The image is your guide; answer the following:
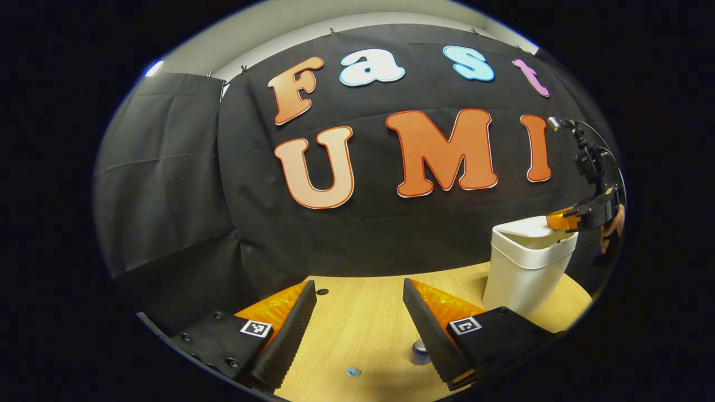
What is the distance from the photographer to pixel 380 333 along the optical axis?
1.235ft

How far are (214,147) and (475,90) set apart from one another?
110.9cm

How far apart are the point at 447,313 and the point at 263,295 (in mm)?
830

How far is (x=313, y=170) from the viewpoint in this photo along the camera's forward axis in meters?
0.649

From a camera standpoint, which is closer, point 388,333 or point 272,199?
point 388,333

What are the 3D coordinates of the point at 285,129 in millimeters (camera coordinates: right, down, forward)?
(-303, -362, 651)

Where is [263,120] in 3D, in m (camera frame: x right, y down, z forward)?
(-0.445, -0.456, 0.672)

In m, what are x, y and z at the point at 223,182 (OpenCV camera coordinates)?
(-0.585, -0.114, 0.618)

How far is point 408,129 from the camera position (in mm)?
529

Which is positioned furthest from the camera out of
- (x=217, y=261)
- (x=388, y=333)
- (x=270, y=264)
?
(x=270, y=264)

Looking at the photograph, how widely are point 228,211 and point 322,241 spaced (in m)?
0.440

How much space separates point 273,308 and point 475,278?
0.707m

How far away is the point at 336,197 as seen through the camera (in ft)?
2.113

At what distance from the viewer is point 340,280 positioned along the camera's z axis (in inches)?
28.18

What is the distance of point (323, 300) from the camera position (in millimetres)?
578

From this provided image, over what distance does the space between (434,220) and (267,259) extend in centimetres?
70.0

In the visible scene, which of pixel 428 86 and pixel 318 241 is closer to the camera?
pixel 428 86

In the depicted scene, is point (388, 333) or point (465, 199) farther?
point (465, 199)

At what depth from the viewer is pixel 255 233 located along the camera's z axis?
66.5cm

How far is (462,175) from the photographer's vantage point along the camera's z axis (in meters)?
0.518

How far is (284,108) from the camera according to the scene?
626mm

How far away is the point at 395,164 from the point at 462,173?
0.231 metres

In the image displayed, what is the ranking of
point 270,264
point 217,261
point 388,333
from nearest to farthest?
1. point 388,333
2. point 217,261
3. point 270,264
